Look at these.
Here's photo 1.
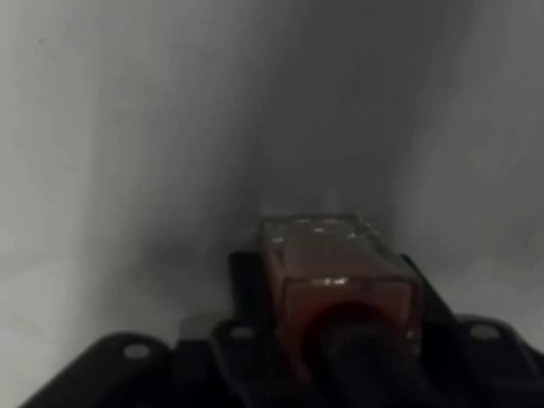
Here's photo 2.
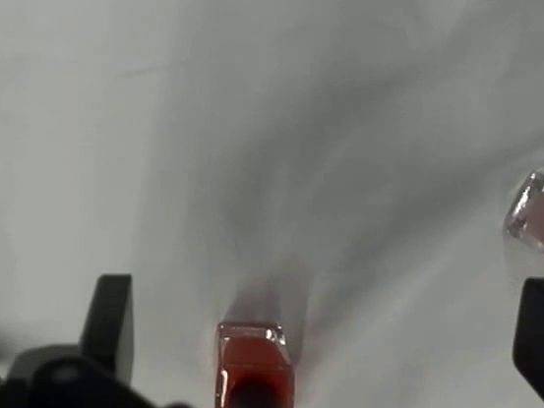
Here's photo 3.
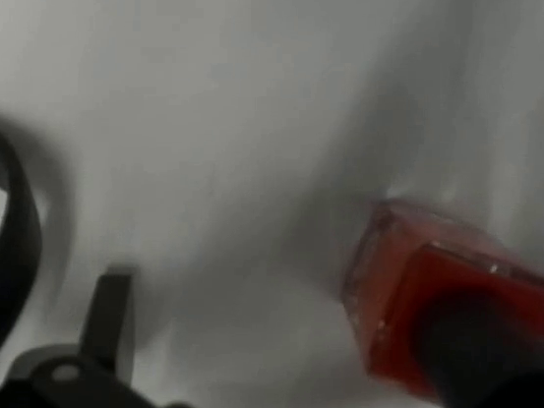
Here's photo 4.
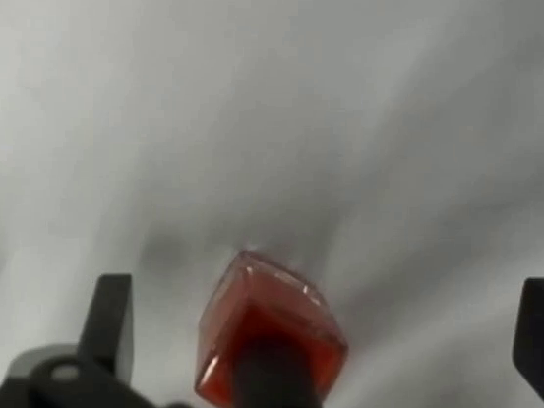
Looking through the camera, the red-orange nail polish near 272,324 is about 16.0 centimetres away.
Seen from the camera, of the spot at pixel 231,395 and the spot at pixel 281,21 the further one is the spot at pixel 281,21.
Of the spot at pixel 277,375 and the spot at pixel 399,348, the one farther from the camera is the spot at pixel 399,348.
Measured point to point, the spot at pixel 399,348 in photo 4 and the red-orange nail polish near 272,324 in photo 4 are 5.9 centimetres apart.
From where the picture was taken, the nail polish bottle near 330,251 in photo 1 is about 14.9 centimetres away.
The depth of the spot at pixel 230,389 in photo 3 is 17.1 centimetres.
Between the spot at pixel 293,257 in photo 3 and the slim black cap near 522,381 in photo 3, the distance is 6.6 centimetres.
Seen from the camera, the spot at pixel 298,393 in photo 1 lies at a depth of 10.3 centimetres.
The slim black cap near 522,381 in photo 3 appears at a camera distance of 11.0 centimetres.
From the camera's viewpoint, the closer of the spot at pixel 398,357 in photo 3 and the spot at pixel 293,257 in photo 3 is the spot at pixel 398,357 in photo 3.
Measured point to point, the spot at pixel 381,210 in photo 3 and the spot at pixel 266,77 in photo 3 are 3.9 centimetres apart.
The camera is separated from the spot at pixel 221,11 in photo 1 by 16.5 centimetres.
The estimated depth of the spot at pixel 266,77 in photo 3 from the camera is 15.8 centimetres.
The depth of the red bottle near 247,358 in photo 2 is 26.3 centimetres.
